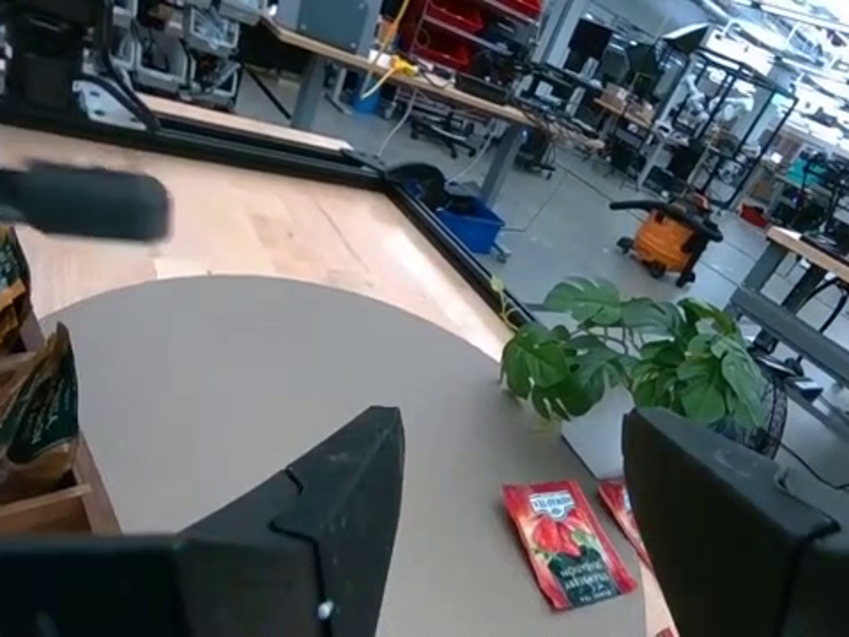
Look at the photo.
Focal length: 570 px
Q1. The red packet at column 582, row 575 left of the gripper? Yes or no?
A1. no

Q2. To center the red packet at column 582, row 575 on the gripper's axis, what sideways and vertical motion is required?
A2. right by 6.0 cm, down by 19.2 cm

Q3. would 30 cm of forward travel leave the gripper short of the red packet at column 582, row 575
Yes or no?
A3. no

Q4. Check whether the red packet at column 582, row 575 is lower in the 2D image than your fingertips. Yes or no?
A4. yes

